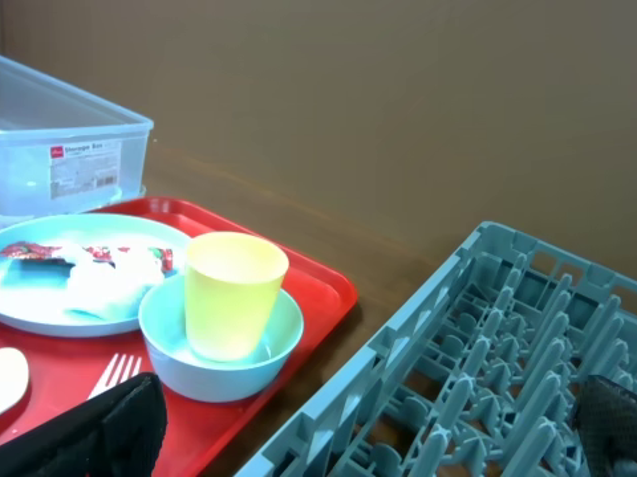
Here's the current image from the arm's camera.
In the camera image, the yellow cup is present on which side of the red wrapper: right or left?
right
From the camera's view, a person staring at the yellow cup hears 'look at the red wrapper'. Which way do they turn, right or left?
left
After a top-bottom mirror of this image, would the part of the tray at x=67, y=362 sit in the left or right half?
left
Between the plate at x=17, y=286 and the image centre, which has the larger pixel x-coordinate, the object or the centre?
the centre
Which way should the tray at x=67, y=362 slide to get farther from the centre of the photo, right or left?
left
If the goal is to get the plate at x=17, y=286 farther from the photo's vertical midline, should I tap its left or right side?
right
